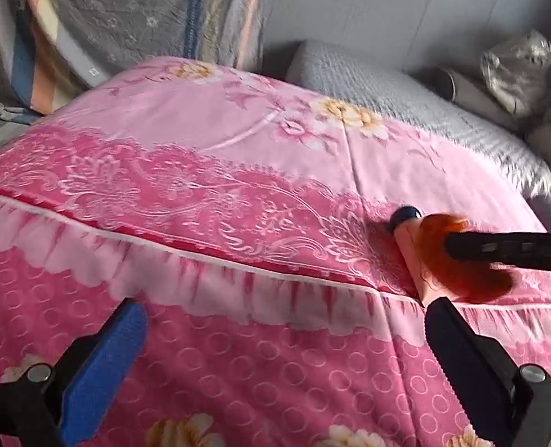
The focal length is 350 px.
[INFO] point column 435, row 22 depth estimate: 154 cm
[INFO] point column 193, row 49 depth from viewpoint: 123 cm
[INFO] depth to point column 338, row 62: 137 cm
